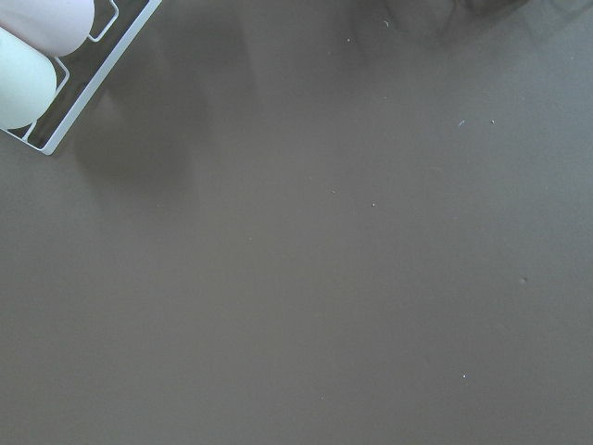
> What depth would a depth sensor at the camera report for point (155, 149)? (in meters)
Roughly 0.439 meters.
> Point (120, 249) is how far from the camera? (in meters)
Roughly 0.421 meters.
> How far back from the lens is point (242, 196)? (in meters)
Roughly 0.429 meters.
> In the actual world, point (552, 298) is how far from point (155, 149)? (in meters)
Roughly 0.414 meters.
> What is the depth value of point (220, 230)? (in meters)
Roughly 0.423 meters.
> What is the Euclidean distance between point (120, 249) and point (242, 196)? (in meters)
Roughly 0.129 meters.
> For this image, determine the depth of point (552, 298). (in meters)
Roughly 0.407 meters.
